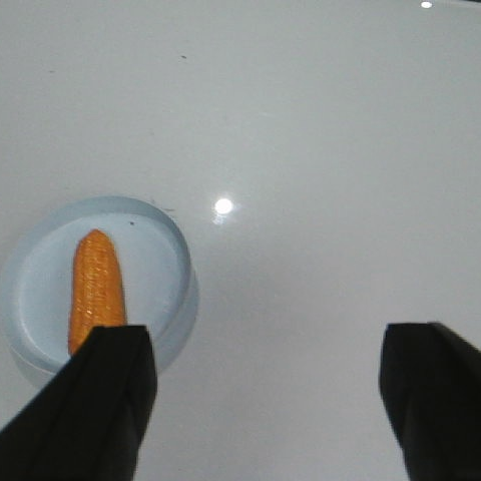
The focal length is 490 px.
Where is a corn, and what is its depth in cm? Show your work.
Location: (96, 289)
Edges: (73, 291), (124, 294)
Apparent size = sqrt((124 - 73)**2 + (294 - 291)**2) = 51 px
True size ~ 4.4 cm
Depth = focal length * true size / apparent size = 490 * 4.4 / 51 = 42.3 cm
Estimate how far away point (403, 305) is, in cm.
47.0
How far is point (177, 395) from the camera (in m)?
0.440
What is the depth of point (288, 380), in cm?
44.3
